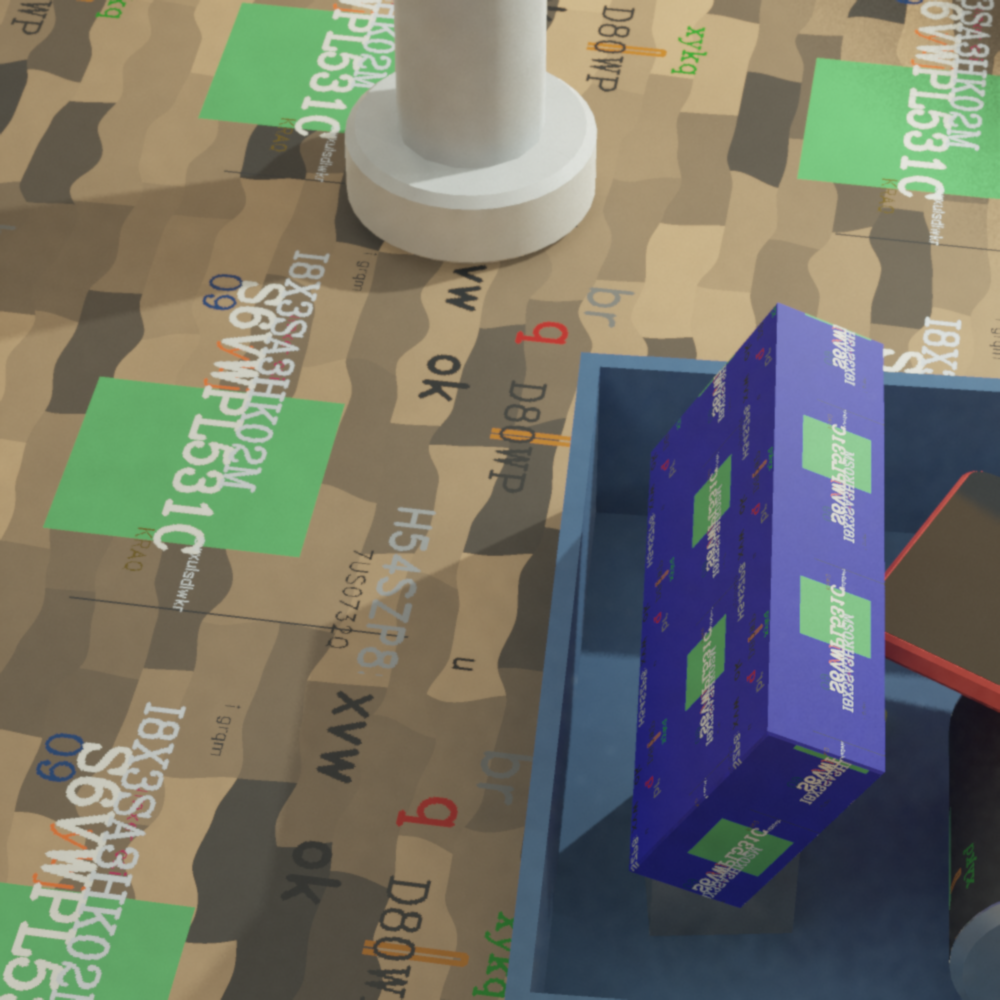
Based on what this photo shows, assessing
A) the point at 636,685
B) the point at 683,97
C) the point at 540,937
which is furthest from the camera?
the point at 683,97

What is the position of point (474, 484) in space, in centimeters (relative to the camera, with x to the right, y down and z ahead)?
(-1.0, -0.6, 129.1)

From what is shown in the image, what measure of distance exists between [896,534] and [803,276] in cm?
15.6

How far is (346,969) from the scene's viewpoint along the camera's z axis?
1.120 m

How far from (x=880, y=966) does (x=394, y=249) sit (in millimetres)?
411

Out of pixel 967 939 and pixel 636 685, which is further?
pixel 636 685

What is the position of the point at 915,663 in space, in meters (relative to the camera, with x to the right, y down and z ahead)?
(0.129, 0.051, 1.064)

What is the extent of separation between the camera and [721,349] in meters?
1.348

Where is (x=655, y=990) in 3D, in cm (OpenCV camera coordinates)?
(5.1, 15.9, 111.0)

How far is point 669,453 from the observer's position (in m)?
1.158

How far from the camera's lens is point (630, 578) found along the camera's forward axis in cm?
124.9

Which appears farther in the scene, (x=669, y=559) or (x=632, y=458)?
(x=632, y=458)

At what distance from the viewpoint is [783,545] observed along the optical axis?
3.448 ft

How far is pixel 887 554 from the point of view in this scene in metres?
1.259

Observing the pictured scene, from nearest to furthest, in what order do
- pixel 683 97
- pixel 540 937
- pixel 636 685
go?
pixel 540 937
pixel 636 685
pixel 683 97

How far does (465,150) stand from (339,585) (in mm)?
213

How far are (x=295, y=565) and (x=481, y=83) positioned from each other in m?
0.219

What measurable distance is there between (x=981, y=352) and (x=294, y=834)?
1.185 ft

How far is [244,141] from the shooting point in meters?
1.446

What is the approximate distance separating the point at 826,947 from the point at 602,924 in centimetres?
7.4

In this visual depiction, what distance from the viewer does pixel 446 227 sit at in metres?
1.370

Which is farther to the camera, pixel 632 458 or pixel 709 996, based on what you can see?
pixel 632 458

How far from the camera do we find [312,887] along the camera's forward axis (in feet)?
3.759
